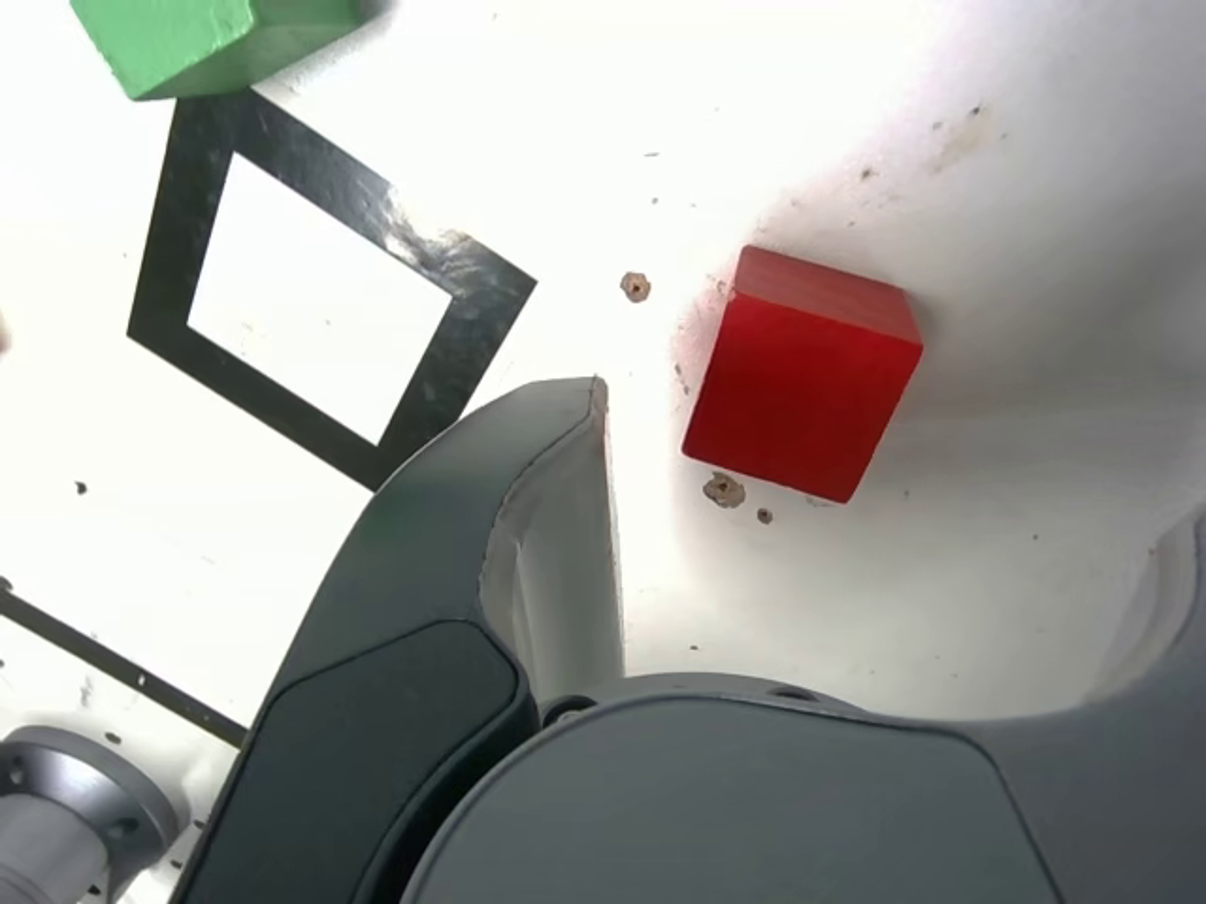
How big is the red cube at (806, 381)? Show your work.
Real size ≈ 5.2 cm
Endpoints: (776, 481), (841, 271)
Size in the image = sqrt((841 - 776)^2 + (481 - 271)^2) = 220 px
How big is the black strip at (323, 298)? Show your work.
Real size ≈ 10.6 cm
Endpoints: (158, 193), (471, 392)
Size in the image = sqrt((471 - 158)^2 + (392 - 193)^2) = 371 px
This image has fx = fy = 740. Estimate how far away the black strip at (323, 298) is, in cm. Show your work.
Depth = focal length * real size / size in the image = 740 * 10.6 / 371 = 21.1 cm
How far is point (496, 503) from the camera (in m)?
0.091
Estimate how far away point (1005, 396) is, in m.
0.185
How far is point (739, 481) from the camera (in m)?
0.215
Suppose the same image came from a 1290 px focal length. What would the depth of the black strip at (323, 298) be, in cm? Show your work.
Depth = focal length * real size / size in the image = 1290 * 10.6 / 371 = 36.9 cm
